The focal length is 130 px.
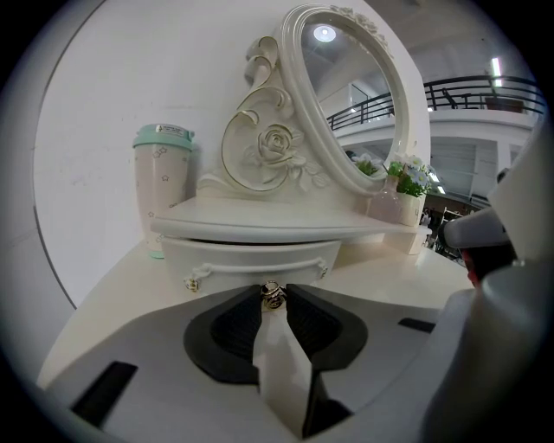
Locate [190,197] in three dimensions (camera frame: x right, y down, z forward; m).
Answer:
(-0.144, -0.041, 0.198)

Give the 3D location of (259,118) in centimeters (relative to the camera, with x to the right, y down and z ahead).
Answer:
(-2.6, -16.4, 17.6)

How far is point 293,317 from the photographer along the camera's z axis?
8.6 cm

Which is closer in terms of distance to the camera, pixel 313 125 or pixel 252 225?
pixel 252 225

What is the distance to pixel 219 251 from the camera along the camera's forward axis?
0.097 metres

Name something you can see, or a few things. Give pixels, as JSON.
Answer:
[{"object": "raised shelf", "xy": [259, 216]}]

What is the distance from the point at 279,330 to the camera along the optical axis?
102 millimetres

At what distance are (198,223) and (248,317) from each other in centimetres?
7.4

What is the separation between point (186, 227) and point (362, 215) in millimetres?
308

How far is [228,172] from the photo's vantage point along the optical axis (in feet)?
0.604

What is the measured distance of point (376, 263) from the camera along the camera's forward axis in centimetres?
24.1

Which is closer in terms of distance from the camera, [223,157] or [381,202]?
[223,157]

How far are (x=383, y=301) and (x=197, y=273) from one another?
0.239 m

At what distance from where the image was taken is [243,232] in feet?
0.292

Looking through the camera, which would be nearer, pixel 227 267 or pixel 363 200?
pixel 227 267

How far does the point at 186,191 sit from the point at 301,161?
0.685 ft

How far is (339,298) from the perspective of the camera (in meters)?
0.070

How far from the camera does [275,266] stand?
4.23 inches
